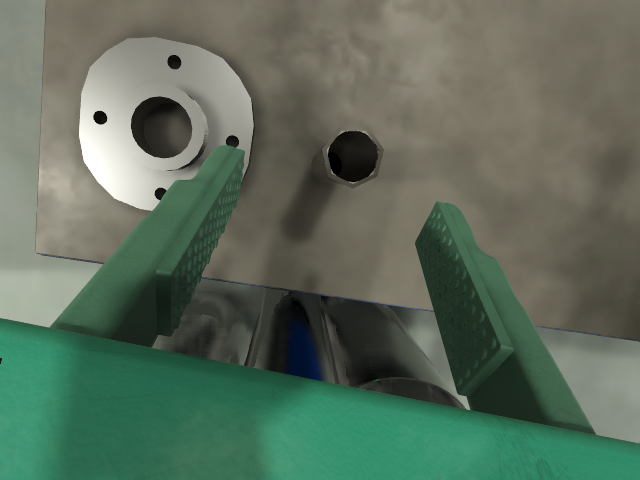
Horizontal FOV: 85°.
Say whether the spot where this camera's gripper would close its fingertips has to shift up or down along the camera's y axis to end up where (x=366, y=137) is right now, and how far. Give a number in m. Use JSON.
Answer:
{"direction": "up", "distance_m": 0.039}

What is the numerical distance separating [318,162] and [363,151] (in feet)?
0.102

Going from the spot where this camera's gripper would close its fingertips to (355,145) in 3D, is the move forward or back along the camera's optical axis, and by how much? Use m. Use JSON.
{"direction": "forward", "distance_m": 0.094}

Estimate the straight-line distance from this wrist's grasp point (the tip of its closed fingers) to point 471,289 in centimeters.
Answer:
6.7

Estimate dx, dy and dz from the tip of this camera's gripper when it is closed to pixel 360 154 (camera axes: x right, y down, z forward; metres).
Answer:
(0.021, -0.040, 0.096)

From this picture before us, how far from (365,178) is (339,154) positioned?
0.458 feet

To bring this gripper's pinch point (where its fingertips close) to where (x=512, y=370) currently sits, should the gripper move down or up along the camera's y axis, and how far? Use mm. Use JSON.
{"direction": "down", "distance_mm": 49}

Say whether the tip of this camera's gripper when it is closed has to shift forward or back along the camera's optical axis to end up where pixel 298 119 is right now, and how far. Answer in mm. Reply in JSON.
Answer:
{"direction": "forward", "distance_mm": 187}

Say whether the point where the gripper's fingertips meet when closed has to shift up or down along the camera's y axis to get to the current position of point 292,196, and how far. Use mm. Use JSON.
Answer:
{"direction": "up", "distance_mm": 24}

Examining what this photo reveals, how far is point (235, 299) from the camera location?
0.832 metres

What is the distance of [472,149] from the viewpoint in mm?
348

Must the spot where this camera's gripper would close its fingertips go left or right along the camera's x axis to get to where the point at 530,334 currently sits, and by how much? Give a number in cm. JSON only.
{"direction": "right", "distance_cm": 4.6}

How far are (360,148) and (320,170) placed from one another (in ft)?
0.100

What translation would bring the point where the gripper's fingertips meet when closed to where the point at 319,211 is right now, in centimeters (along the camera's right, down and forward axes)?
(-0.7, -0.9, 20.3)

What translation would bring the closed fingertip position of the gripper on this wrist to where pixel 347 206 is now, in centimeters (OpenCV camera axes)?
(2.1, -1.4, 20.4)

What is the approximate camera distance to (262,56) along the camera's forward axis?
0.320 m

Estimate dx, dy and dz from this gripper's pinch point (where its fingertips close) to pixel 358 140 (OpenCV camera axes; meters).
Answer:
(0.017, -0.043, 0.074)

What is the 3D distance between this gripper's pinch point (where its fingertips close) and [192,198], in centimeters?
6.5

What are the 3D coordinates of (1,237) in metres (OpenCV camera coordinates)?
(-0.699, -0.005, 0.770)

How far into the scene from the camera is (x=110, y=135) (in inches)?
12.24
